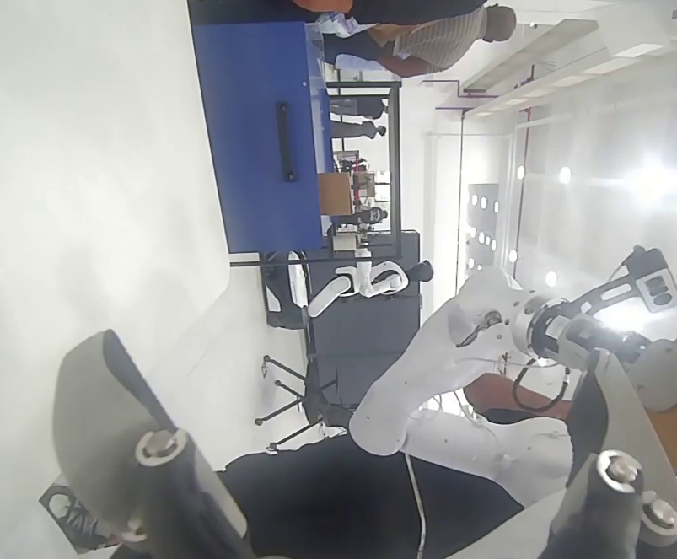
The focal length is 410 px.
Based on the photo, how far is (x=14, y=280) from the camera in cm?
28.8

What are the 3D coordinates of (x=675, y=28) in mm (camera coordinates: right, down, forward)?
(3214, -2462, 3598)

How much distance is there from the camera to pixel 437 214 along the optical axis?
23.366 feet

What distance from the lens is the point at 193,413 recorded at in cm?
202.8

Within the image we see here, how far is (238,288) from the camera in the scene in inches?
115.84

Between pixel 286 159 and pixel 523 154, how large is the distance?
7.066m

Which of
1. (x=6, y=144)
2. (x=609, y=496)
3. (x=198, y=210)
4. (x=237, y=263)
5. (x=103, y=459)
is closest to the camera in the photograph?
(x=609, y=496)

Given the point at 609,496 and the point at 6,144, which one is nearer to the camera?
the point at 609,496

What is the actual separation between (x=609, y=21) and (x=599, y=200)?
2058 millimetres

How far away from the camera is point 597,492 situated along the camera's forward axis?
0.064 meters

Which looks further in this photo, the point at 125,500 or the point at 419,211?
the point at 419,211

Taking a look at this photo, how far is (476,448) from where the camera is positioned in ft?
1.974

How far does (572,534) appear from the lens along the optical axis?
0.200 ft

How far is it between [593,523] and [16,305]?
0.342m

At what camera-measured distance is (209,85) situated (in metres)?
0.791

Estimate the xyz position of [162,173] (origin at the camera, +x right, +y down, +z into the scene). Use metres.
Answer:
(-0.206, -0.123, 0.520)

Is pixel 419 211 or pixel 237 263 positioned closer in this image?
pixel 237 263

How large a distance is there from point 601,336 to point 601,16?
207.31 inches

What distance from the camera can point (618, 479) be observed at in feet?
0.218

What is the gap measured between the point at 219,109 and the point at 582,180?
596.7 cm

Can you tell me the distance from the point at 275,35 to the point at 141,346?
618 millimetres

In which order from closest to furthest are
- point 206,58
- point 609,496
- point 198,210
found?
point 609,496, point 198,210, point 206,58

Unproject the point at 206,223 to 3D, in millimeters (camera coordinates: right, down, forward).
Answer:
(-194, -82, 646)
